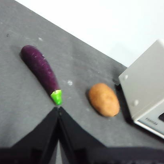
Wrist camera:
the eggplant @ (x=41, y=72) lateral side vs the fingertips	left
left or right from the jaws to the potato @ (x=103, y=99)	right
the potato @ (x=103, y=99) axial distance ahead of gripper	28.3 cm
